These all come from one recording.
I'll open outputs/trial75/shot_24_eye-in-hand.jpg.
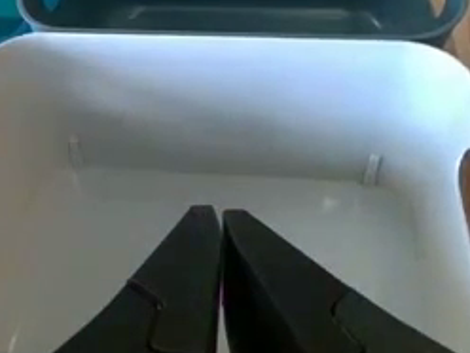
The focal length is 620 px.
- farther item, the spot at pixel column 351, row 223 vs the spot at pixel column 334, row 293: spot at pixel column 351, row 223
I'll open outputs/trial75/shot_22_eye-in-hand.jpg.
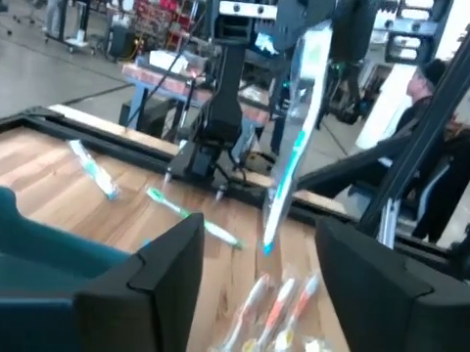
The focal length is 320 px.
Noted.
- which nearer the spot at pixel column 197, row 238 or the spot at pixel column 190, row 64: spot at pixel column 197, row 238
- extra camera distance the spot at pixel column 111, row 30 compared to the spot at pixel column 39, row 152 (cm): 489
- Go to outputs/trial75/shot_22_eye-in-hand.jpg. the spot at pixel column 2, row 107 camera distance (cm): 275
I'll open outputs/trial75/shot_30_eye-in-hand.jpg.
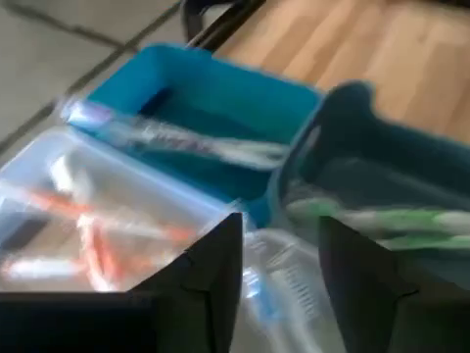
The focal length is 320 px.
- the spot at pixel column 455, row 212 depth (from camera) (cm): 23
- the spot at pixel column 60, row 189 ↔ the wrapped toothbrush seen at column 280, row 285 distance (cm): 20
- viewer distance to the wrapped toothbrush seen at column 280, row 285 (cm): 16
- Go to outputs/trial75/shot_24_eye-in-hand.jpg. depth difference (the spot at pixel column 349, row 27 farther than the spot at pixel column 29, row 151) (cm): 10
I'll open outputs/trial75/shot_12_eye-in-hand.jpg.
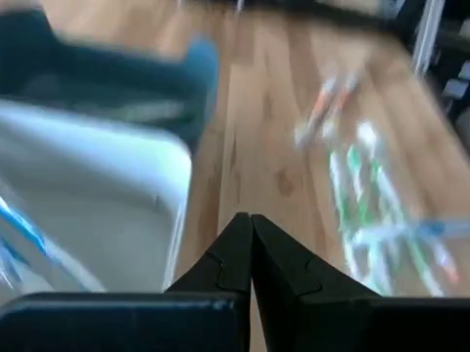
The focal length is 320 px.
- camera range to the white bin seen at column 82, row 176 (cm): 24
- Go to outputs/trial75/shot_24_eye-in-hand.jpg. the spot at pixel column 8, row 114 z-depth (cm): 26
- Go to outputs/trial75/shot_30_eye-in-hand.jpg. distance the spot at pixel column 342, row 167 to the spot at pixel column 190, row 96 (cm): 18
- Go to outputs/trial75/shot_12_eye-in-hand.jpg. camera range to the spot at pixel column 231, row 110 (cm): 38
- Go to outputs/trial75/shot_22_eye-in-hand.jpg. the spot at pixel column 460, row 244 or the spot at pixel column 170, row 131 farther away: spot at pixel column 170, row 131
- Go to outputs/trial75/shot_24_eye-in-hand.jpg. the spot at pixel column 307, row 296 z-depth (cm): 7
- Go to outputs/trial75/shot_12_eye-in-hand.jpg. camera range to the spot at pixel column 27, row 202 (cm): 24
